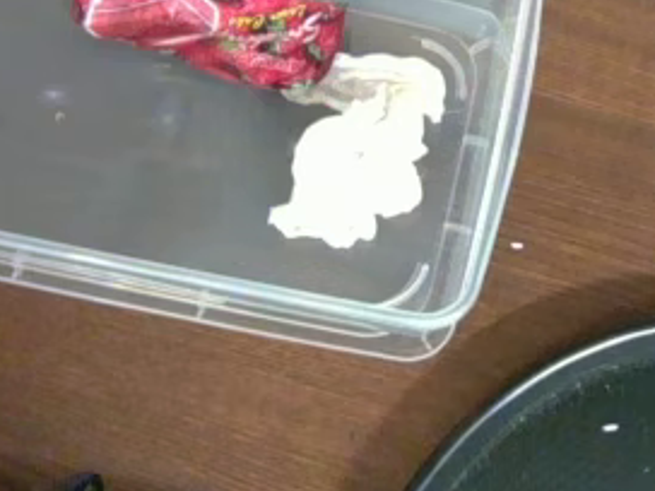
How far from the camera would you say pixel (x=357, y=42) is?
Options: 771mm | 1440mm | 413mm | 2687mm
413mm
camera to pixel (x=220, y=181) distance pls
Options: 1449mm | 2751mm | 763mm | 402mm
402mm
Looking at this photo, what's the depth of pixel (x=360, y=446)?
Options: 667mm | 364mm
364mm
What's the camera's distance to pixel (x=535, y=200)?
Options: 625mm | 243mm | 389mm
389mm
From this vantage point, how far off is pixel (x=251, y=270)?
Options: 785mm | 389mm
389mm
